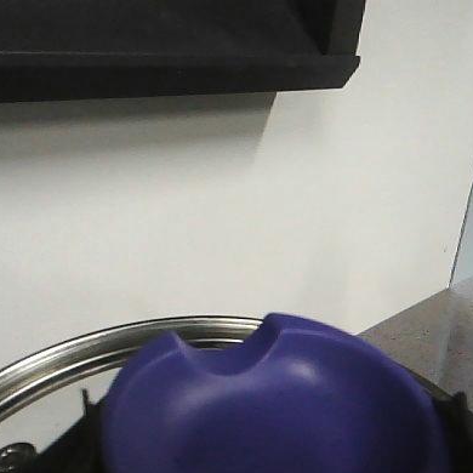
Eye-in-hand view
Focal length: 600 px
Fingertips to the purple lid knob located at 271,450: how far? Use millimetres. Around 15mm, I'd say.
